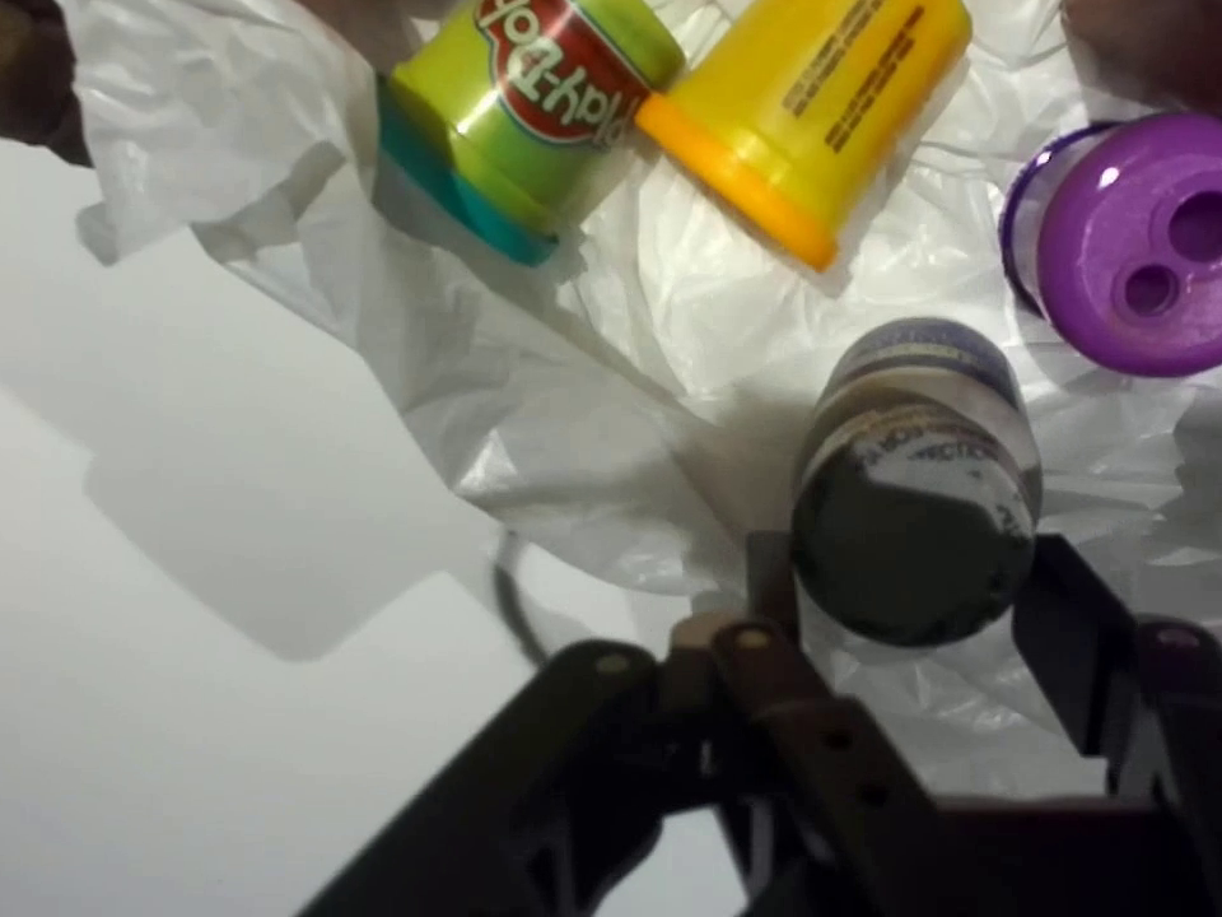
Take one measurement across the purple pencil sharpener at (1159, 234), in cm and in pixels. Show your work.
Physical span: about 4.5 cm
Edge pixels: (1134, 122), (1191, 375)
Span in pixels = sqrt((1191 - 1134)^2 + (375 - 122)^2) = 259 px
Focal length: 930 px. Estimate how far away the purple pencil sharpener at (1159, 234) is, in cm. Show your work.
Depth = focal length * physical span / span in pixels = 930 * 4.5 / 259 = 16.2 cm
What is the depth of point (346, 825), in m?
0.318
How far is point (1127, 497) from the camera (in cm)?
22.6
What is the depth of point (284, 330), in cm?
26.0
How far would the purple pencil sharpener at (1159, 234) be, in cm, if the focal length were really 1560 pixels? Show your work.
Depth = focal length * physical span / span in pixels = 1560 * 4.5 / 259 = 27.1 cm
